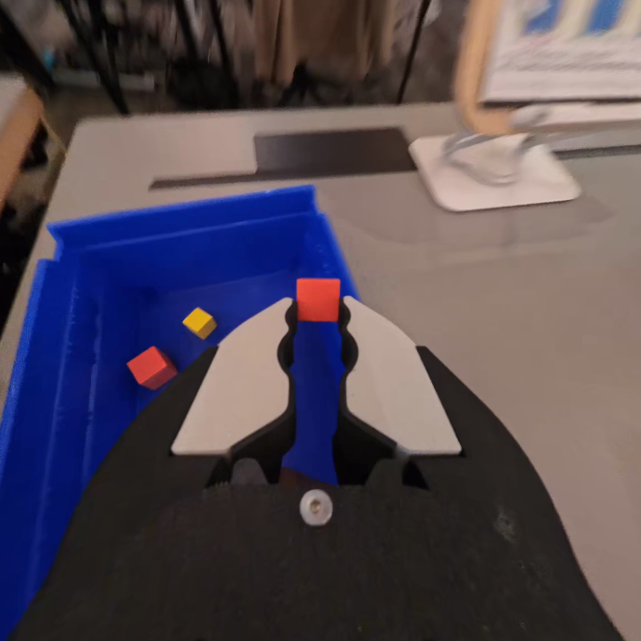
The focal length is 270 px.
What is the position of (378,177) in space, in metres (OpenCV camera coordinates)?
(0.088, -0.217, 0.407)

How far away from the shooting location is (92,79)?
5.834 ft

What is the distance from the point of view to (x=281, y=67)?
121.5cm

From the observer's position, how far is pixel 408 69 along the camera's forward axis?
1.390 metres

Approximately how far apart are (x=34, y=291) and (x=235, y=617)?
24.0 cm

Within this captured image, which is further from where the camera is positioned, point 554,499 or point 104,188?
point 104,188

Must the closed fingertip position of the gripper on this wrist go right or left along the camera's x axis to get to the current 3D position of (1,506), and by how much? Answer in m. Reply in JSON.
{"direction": "left", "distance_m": 0.157}

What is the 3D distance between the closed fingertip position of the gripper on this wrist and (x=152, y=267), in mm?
207

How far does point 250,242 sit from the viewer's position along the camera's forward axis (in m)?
0.271

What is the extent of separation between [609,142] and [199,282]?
28.37 inches

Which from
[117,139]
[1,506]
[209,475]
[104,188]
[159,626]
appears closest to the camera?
[159,626]

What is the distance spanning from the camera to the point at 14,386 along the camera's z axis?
0.154 metres

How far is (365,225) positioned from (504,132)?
6.52 inches

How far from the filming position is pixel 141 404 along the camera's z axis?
0.247m

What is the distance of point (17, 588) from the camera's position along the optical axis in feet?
0.429

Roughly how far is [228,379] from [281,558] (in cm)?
4.8

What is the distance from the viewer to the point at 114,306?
0.250 m

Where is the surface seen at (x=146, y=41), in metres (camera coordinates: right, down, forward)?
(-1.253, -2.008, 1.936)

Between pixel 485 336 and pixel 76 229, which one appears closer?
pixel 76 229

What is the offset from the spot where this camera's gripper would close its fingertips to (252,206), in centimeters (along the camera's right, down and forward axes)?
(-5.9, -9.1, 9.5)

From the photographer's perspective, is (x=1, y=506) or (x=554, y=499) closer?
(x=1, y=506)

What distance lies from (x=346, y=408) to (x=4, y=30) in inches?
116.71

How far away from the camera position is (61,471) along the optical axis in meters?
0.166

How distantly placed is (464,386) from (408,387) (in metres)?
0.016

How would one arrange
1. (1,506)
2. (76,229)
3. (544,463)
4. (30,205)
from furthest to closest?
(30,205), (544,463), (76,229), (1,506)

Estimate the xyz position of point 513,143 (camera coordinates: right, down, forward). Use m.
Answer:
(0.322, -0.296, 0.449)

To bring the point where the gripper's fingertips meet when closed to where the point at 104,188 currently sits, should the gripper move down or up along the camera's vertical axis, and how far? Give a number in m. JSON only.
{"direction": "up", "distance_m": 0.172}
